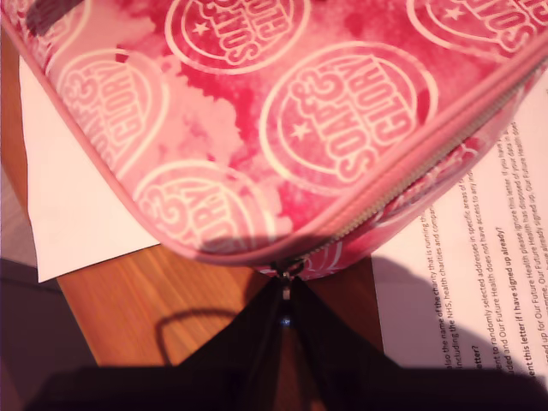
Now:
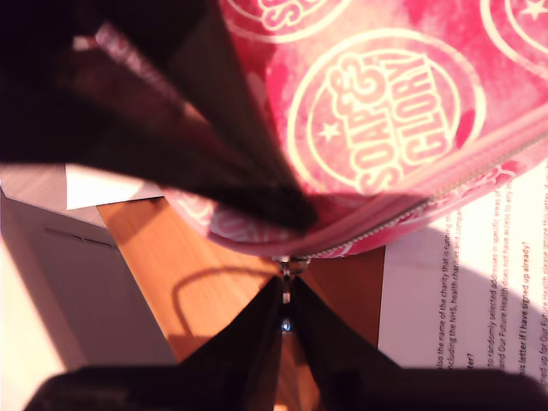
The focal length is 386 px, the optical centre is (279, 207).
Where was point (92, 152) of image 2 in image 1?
moved
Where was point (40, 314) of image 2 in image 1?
out of view
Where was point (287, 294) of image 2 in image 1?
on the gripper
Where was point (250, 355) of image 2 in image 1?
on the gripper
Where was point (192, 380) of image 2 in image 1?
on the gripper
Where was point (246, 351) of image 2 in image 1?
on the gripper
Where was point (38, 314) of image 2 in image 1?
out of view
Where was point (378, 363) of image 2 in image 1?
on the gripper
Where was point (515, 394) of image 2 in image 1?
on the gripper
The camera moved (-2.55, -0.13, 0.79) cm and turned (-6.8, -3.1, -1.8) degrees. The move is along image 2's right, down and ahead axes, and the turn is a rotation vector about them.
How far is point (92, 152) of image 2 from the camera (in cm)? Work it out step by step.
In image 1: it moved, so can't triangulate
Depth by eye: about 8.9 cm
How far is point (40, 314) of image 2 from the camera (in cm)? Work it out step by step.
In image 1: out of view, so can't triangulate
Depth by eye: about 22.8 cm
